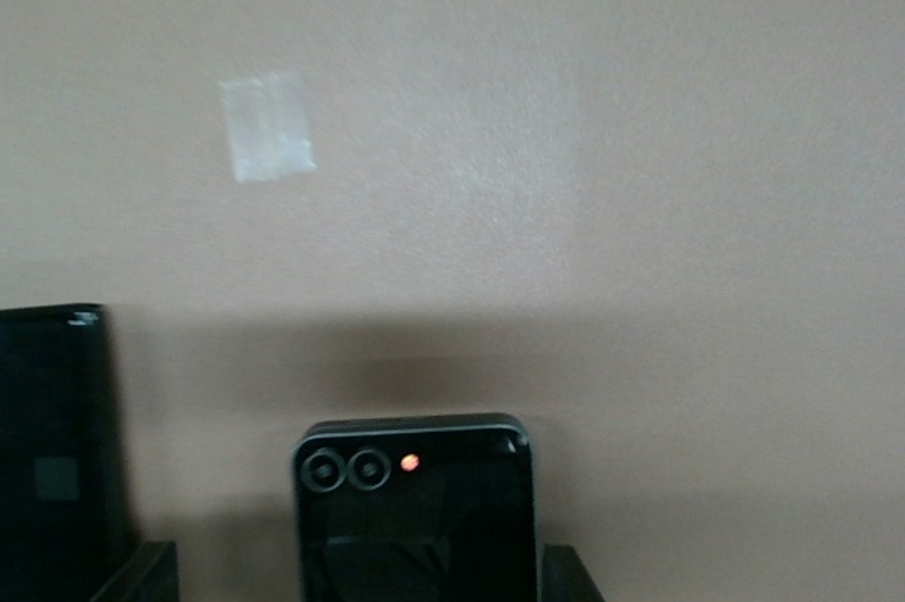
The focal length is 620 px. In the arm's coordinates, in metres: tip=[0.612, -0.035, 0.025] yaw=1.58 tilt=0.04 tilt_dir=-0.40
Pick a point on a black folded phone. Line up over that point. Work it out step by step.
Black folded phone: at (421, 558)
Spot straight below the gripper: (361, 558)
Offset right in the picture ≈ 0.016 m
Offset up in the picture ≈ 0.002 m
Picture right, in the arm's axes = (cos(yaw), sin(yaw)) = (cos(1.58), sin(1.58)) = (-0.009, 1.000)
Picture up, in the arm's axes = (-sin(yaw), cos(yaw)) = (-1.000, -0.009)
Move = offset right × picture right + offset up × picture up = 0.016 × (-0.009, 1.000) + 0.002 × (-1.000, -0.009) = (-0.002, 0.016) m
Target = tip + move = (0.612, -0.035) + (-0.002, 0.016) = (0.610, -0.019) m
Distance to move = √((-0.002)² + 0.016²) = 0.016 m
Already lined up (within 0.02 m)? 0.016 < 0.02, so yes
